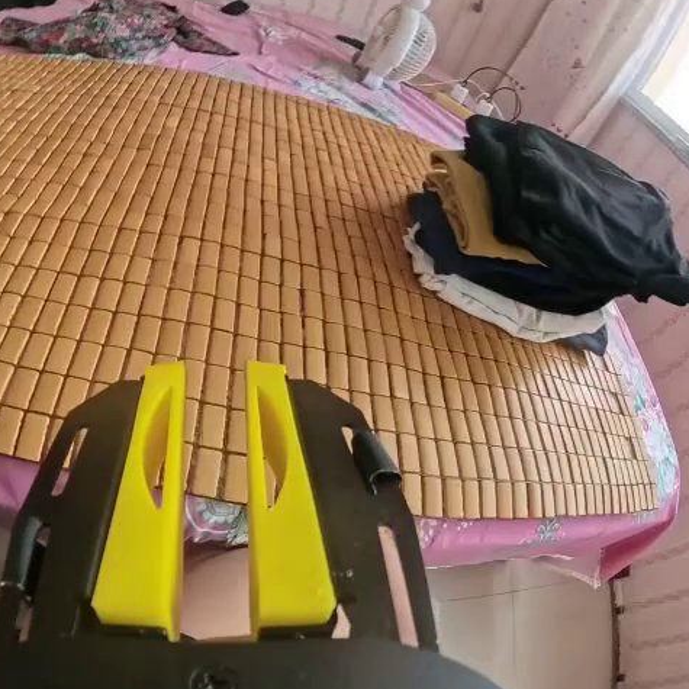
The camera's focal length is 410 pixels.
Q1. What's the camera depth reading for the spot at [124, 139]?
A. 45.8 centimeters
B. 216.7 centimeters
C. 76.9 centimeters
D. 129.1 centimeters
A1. A

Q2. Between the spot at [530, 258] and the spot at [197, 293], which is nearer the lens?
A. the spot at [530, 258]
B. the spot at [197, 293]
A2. B

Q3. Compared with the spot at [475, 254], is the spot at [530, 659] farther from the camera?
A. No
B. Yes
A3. B

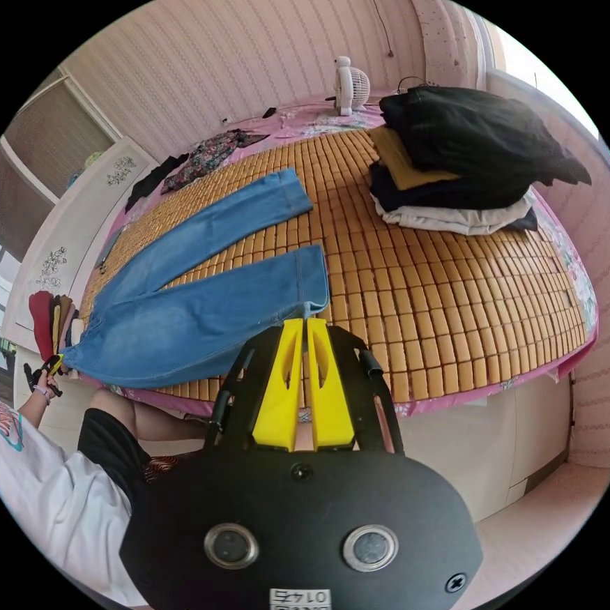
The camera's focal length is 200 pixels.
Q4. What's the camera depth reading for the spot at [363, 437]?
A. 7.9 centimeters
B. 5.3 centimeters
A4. B

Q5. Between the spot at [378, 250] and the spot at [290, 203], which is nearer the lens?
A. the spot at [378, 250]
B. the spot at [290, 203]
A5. A

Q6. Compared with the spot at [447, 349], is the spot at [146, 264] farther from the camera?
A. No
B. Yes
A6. B

